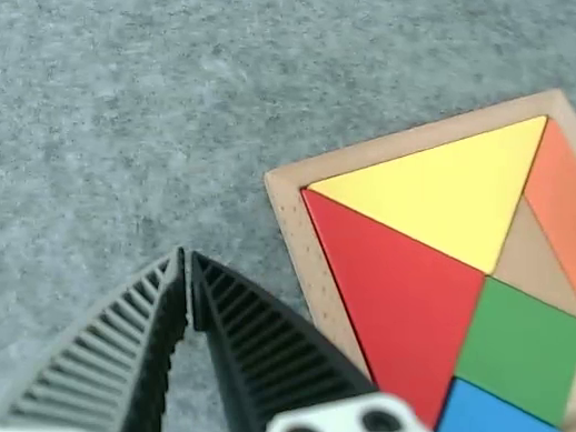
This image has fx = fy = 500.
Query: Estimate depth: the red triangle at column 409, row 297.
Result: 16.7 centimetres
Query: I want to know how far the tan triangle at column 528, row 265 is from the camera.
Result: 17.3 centimetres
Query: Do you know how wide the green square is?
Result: 3.6 centimetres
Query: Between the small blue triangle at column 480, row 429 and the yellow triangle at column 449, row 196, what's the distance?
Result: 7.5 centimetres
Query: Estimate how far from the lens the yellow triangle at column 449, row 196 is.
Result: 17.9 centimetres
